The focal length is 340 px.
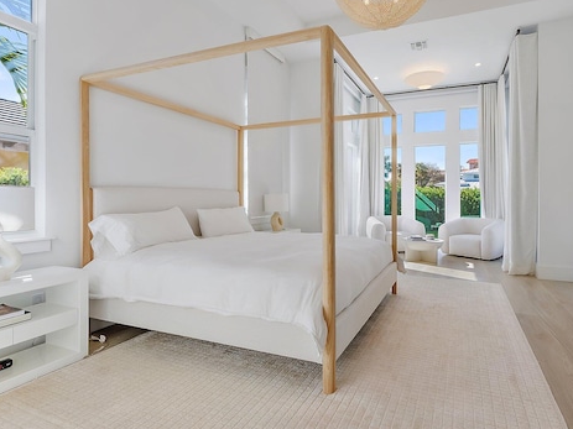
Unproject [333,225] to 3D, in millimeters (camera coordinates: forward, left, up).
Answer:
(1816, -261, -57)

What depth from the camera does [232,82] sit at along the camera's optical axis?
13.9ft

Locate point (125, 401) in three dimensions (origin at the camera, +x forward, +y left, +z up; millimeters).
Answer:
(1860, 783, -924)

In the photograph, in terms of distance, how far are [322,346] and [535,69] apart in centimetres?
447

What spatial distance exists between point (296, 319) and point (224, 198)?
2.51m

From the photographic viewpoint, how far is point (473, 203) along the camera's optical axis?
20.8 ft

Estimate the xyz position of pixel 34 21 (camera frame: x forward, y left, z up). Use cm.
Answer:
(252, 171, 133)

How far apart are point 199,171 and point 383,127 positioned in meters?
4.31

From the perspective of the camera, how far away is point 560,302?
9.88 ft

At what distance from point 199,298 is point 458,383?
151 centimetres

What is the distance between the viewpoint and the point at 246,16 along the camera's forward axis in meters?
4.14

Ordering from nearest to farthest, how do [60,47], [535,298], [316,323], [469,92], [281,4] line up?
[316,323]
[60,47]
[535,298]
[281,4]
[469,92]

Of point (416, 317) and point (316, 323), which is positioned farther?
point (416, 317)

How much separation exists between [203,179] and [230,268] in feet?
6.80

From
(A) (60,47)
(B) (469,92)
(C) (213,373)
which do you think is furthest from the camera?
(B) (469,92)

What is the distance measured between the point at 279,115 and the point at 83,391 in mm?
4209

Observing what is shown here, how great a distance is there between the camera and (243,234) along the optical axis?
11.9 ft

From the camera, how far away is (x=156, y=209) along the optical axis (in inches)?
125

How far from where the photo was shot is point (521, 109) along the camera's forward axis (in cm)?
400

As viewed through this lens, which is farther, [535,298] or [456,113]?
[456,113]

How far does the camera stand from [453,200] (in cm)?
646

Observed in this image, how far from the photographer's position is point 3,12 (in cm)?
239

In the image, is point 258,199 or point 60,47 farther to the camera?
point 258,199
